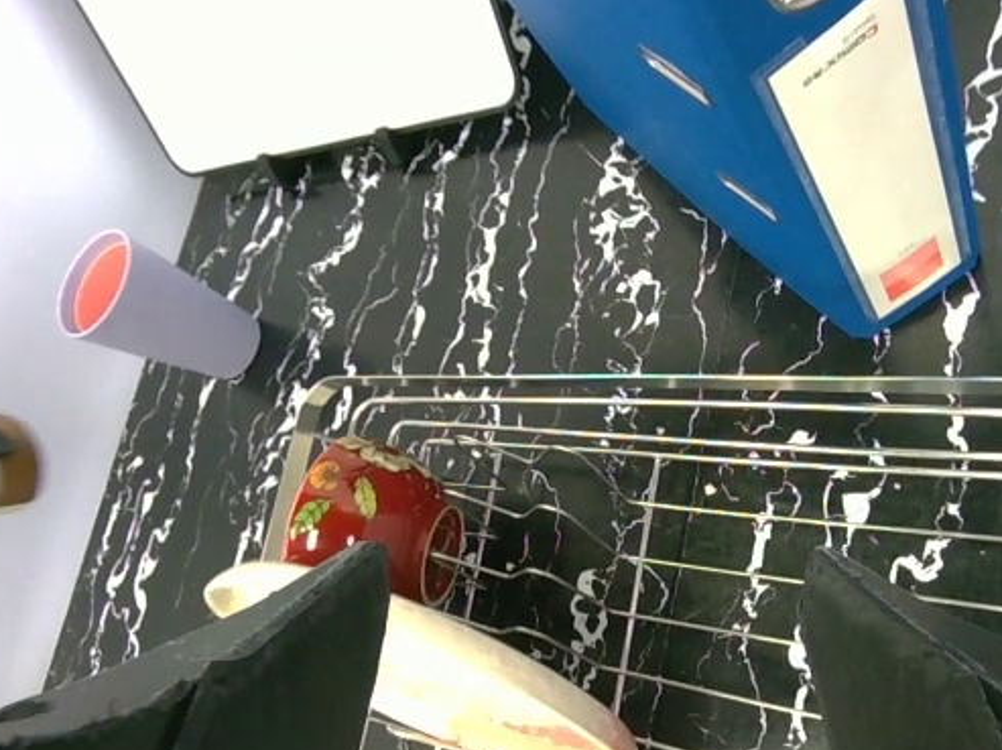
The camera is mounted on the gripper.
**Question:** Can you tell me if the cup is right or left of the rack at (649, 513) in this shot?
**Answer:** left

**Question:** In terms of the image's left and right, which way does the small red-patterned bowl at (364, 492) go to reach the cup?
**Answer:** left

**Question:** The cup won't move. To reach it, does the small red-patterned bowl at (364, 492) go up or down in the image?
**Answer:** up

